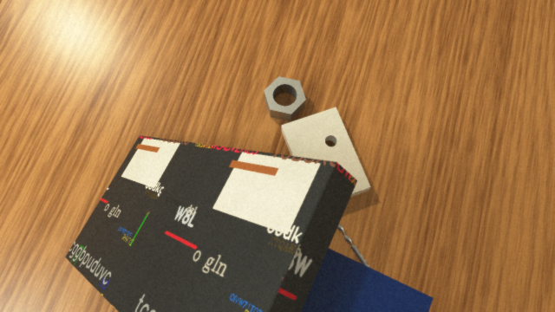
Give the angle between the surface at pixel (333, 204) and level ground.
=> 47 degrees
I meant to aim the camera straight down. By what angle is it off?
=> 17 degrees
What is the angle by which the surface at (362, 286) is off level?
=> 0 degrees
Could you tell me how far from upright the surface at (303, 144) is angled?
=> 90 degrees
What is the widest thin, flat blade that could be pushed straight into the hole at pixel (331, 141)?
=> 1.0 cm
